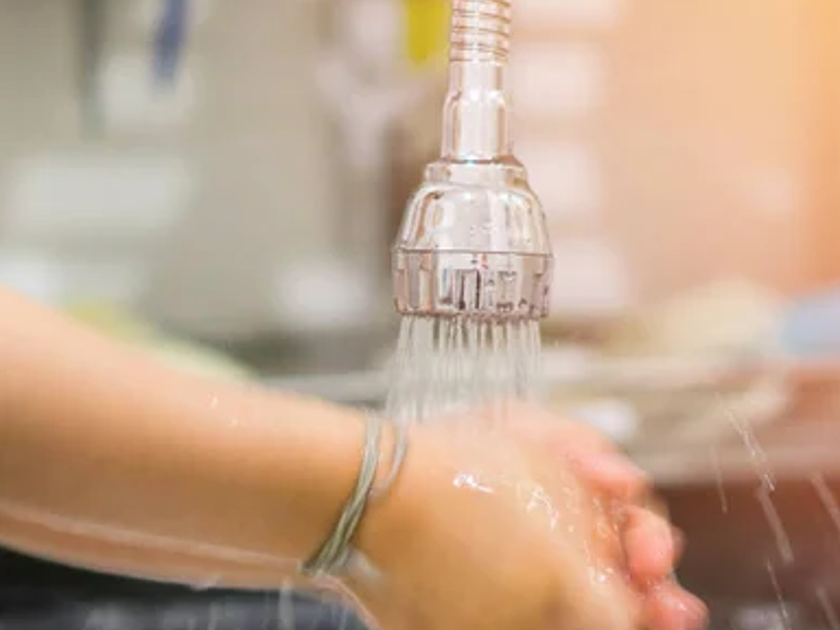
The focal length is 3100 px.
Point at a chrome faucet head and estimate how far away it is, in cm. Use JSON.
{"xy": [473, 246], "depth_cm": 87.0}
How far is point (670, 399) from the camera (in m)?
1.411
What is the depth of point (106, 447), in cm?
79.0
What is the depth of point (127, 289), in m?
1.644
